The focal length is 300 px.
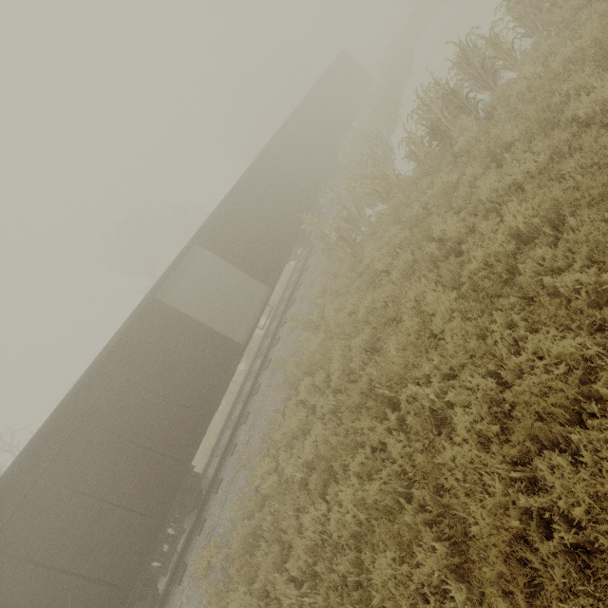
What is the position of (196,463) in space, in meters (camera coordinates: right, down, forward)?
(-4.98, 7.35, 14.04)

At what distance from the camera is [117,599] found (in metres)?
6.77

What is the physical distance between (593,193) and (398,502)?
460 centimetres

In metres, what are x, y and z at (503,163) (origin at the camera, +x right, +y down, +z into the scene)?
(3.96, -2.79, 6.05)

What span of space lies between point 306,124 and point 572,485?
68.5ft

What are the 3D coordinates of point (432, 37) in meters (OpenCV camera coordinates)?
(10.53, -21.79, 24.86)

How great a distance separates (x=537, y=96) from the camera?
231 inches

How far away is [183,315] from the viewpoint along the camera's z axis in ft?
33.2

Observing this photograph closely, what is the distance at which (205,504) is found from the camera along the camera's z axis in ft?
29.4

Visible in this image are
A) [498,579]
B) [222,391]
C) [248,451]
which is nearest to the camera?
[498,579]

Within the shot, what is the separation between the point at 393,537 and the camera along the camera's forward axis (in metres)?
4.14

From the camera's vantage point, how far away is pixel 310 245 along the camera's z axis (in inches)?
623

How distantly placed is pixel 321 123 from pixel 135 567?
2268 cm

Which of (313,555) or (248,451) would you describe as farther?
(248,451)

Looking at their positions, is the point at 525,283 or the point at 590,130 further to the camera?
the point at 590,130

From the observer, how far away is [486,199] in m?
5.84

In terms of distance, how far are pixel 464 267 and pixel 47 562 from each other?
10401 millimetres

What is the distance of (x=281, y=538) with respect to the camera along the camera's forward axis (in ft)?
19.9

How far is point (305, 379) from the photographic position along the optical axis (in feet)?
27.0

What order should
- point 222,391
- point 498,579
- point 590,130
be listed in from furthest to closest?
point 222,391
point 590,130
point 498,579

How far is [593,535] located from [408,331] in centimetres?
316

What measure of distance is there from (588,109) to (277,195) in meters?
12.0

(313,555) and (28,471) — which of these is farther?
(28,471)
